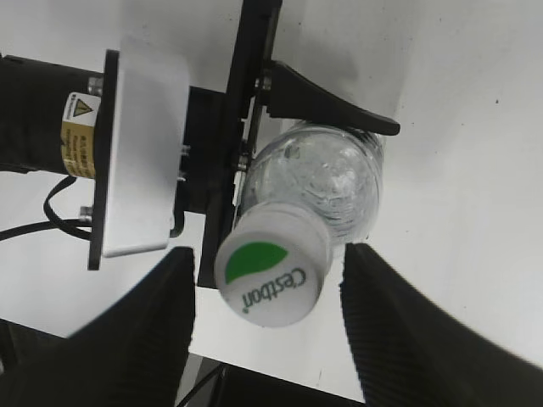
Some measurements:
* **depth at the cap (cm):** 12.2
